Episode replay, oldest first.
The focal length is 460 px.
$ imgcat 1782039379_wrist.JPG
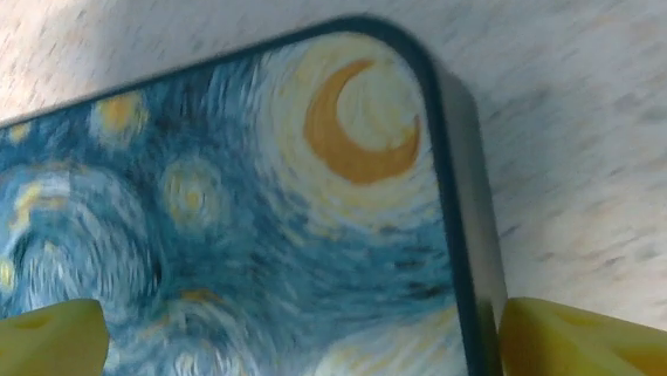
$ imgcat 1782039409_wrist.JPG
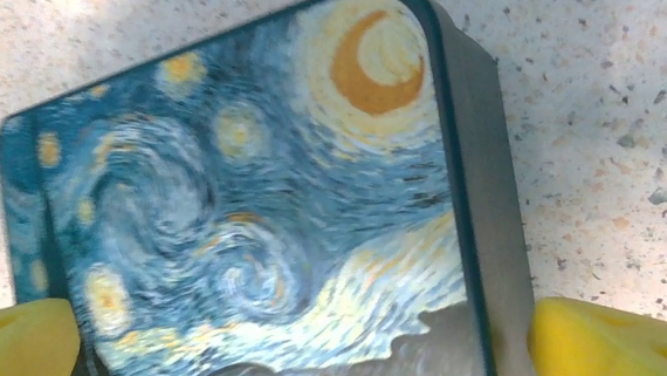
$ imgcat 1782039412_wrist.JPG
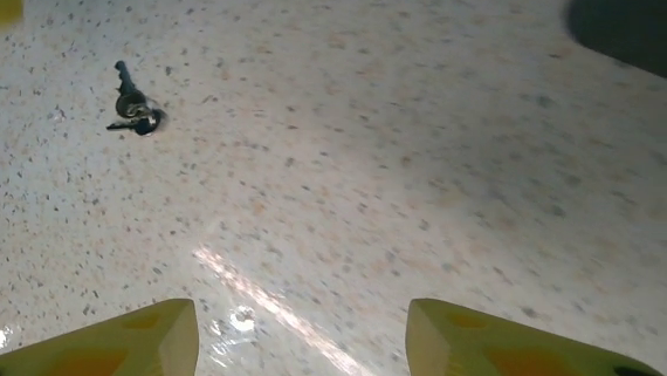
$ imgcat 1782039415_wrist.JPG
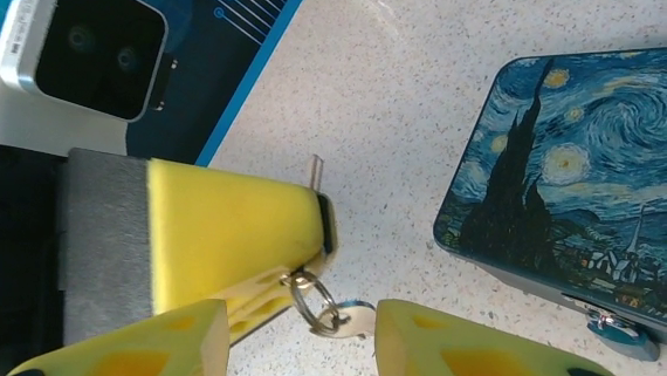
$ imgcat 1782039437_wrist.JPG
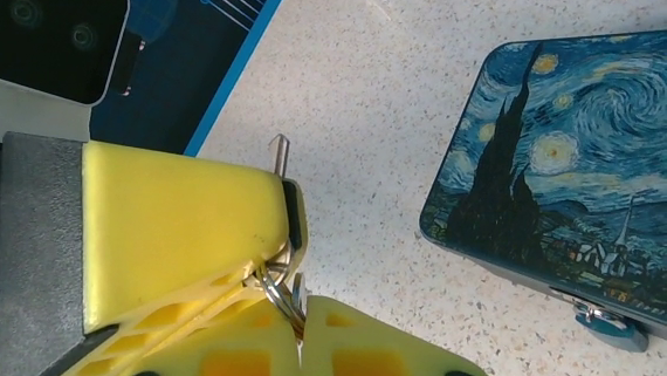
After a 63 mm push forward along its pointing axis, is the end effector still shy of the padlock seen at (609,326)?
Yes.

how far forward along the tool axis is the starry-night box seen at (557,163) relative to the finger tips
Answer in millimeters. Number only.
126

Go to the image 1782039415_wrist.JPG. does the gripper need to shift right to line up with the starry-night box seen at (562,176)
Yes.

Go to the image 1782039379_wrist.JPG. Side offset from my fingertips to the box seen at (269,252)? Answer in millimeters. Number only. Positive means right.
-6

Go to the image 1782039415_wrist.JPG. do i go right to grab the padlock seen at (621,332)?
Yes.

